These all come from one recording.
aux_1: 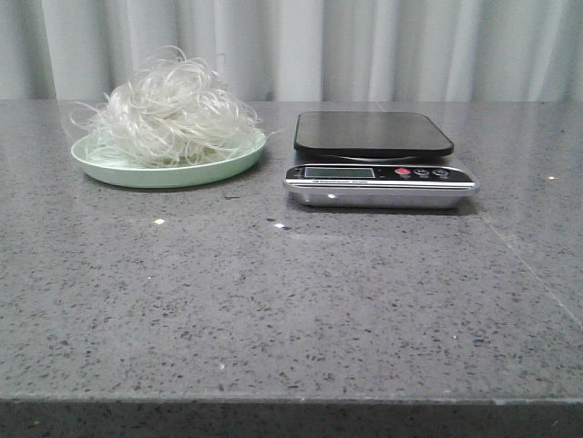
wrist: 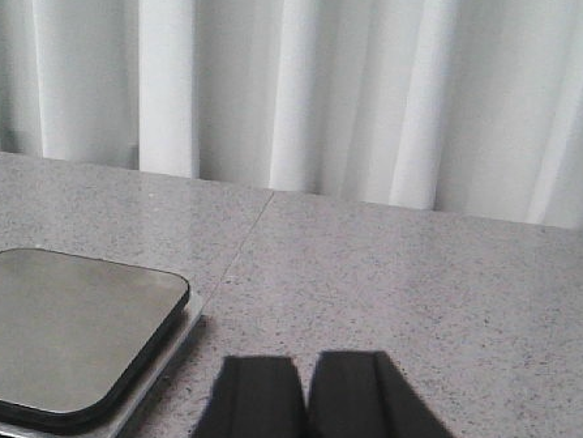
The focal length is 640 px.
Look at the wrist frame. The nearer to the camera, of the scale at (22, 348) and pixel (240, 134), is the scale at (22, 348).
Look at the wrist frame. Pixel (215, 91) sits 68.3cm from the camera.
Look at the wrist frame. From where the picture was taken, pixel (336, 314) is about 46.3cm away.
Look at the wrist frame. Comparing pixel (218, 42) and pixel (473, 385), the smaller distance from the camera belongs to pixel (473, 385).
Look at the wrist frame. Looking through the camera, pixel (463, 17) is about 61.2cm away.
